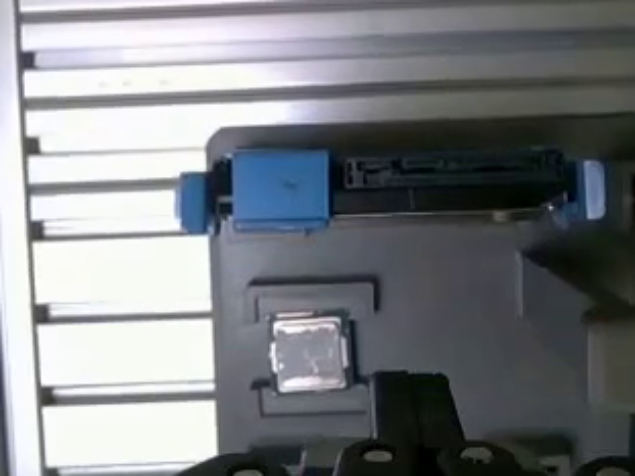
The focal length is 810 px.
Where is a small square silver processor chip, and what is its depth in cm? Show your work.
Position in the image: (307, 342)
Endpoints: (269, 355), (347, 349)
Size in pixels = √((347 − 269)² + (355 − 349)²) = 78 px
Real size ≈ 3.5 cm
Depth = focal length × real size ÷ size in pixels = 810 × 3.5 ÷ 78 = 36.3 cm
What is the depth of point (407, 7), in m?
0.372
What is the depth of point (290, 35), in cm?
37.3
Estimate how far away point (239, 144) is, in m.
0.372
